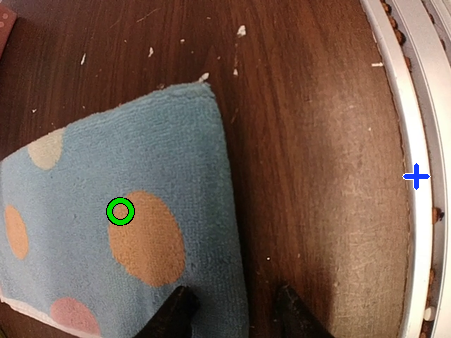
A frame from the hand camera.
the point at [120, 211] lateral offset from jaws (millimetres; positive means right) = -53
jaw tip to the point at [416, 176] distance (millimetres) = 97
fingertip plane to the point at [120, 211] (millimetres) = 22
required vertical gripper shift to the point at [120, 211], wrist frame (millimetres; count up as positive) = 30
